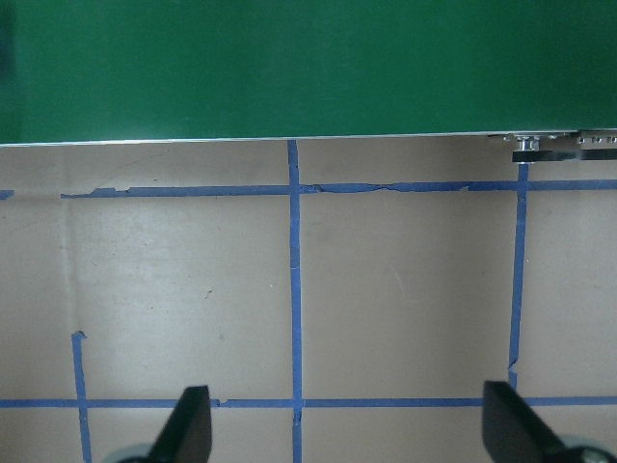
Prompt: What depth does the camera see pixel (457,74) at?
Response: 384 millimetres.

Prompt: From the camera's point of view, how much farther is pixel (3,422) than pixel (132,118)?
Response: 126 millimetres.

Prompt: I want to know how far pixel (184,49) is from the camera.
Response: 387 millimetres.

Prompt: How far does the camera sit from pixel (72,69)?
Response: 392 millimetres.

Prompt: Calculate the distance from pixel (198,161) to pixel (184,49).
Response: 122 millimetres.

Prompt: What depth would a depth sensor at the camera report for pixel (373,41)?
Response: 383 millimetres.

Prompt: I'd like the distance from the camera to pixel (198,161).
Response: 475 millimetres.

